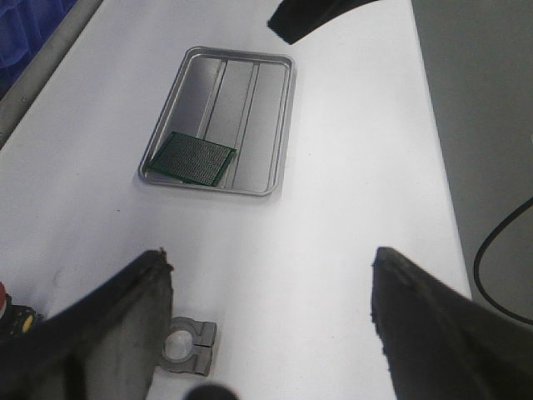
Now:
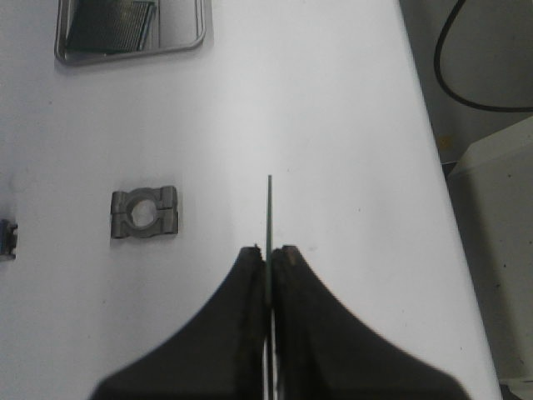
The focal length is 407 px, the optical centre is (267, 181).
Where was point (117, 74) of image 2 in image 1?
[188, 201]
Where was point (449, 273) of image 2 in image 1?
out of view
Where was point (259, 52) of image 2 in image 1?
[320, 215]
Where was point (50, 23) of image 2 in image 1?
[140, 143]
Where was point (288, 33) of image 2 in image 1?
[349, 205]
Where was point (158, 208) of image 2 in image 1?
[195, 343]
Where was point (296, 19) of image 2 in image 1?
[357, 195]
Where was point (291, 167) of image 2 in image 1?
[336, 335]
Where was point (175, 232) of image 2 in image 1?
[206, 374]
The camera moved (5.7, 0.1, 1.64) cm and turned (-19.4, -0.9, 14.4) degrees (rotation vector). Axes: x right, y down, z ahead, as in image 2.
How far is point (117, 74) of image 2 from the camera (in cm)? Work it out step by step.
Match in image 1: (188, 201)
Lens distortion: small
With the camera's turn undone = (188, 201) rotated by (19.4, 0.9, -14.4) degrees = (182, 81)
Disparity in x = 182 − 117 = 65 px
Pixels from centre = 182 − 267 = -85 px
Depth = (focal length × move right − pixels from centre × move ahead) / disparity = (407 × 5.7 − (-85) × 1.64) / 65 = (2319.9 − (-139.4)) / 65 = 2459.3 / 65 = 37.8 cm
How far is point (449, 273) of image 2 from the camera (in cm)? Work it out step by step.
Match in image 1: out of view, so can't triangulate
Estimated depth ≈ 30.2 cm
